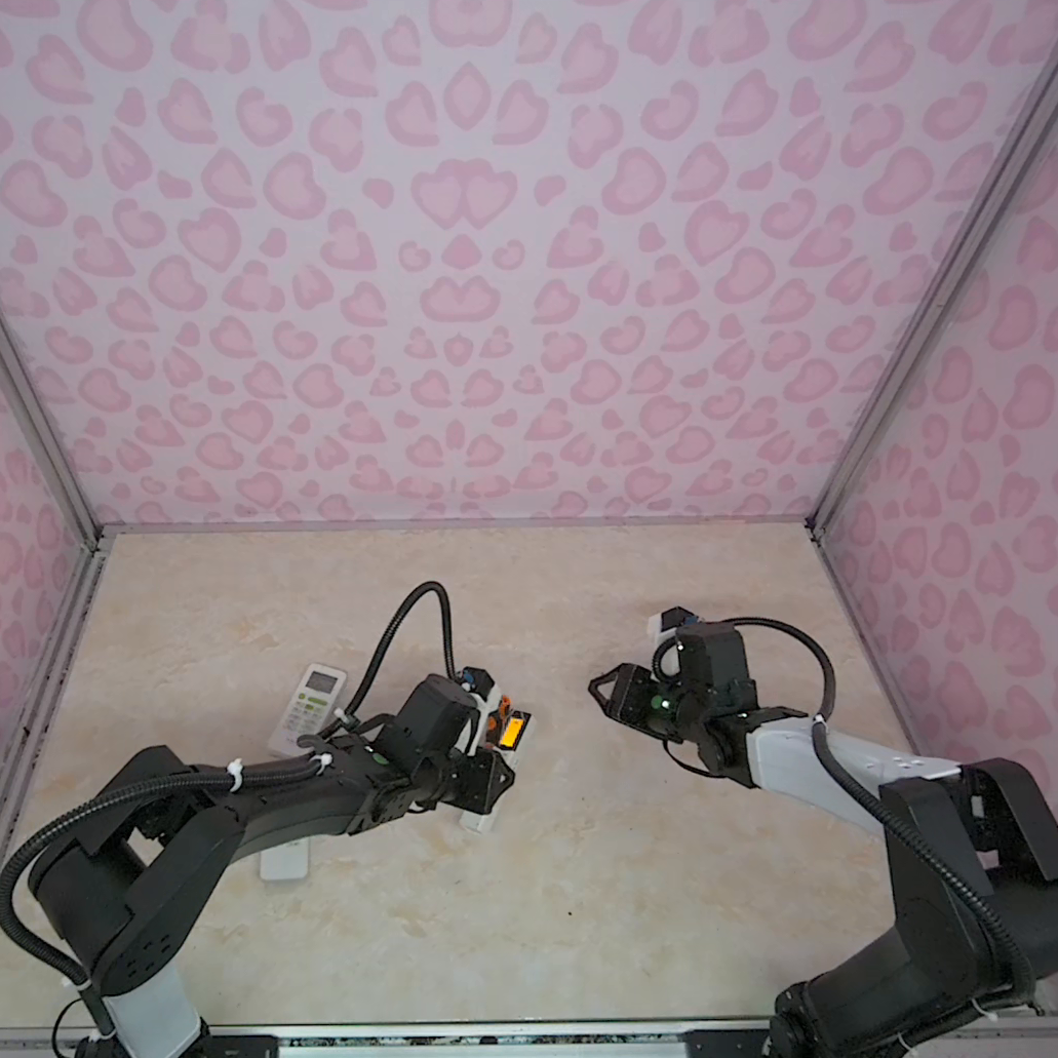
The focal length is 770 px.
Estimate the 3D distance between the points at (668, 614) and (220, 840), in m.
0.605
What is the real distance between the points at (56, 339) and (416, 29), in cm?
57.5
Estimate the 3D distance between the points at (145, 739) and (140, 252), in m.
0.601
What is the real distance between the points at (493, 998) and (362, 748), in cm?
32.9
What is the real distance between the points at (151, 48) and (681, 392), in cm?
76.3
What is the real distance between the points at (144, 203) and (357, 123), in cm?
26.1
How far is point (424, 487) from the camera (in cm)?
120.7
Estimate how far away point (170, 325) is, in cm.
99.5
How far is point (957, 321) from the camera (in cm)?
96.1
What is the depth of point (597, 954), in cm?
82.4
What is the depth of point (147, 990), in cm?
55.4
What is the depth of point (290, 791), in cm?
56.7
